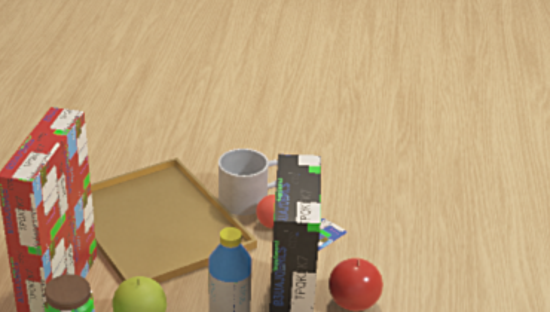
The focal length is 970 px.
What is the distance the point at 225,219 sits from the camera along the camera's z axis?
5.384ft

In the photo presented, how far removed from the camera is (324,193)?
1719 millimetres

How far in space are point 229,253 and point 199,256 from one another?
0.676 feet

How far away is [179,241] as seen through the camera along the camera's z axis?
1.586 meters

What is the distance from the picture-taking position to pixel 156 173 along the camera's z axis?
174.7cm

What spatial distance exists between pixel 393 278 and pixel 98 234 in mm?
481

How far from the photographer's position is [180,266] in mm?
1513

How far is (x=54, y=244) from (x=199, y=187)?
1.323ft

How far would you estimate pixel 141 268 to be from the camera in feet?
5.003

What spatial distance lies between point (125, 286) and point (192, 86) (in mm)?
715

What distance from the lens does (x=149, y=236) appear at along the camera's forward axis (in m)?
1.592

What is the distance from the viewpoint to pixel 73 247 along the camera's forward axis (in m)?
1.430

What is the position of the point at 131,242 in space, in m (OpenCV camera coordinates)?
(-0.235, 0.143, 1.577)

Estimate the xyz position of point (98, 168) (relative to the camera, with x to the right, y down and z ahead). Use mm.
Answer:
(-322, 23, 1757)

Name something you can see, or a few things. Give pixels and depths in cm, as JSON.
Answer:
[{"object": "tray", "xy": [159, 222], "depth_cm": 162.7}, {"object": "mug", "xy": [244, 187], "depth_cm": 162.6}, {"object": "box", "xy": [295, 247], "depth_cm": 130.1}, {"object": "bottle", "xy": [229, 283], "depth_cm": 137.0}]
